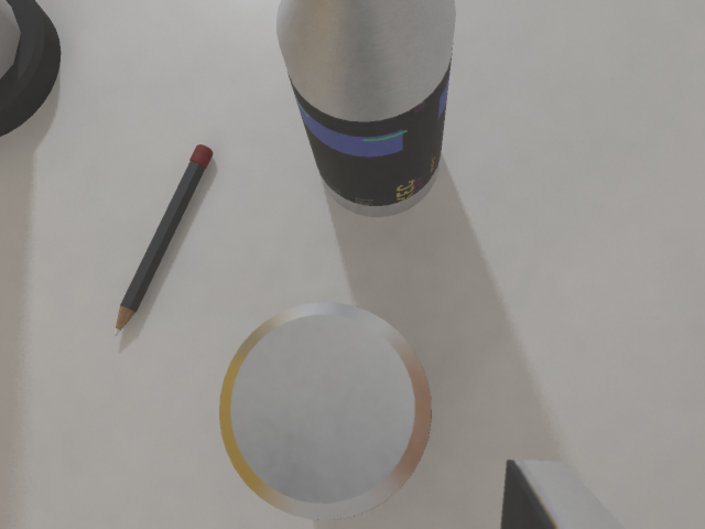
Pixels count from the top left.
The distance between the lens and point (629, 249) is 31 centimeters.
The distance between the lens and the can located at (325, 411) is 17 centimeters.
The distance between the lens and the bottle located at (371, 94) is 21 centimeters.
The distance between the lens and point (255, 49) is 35 centimeters.
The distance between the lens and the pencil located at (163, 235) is 32 centimeters.
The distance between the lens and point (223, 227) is 32 centimeters.
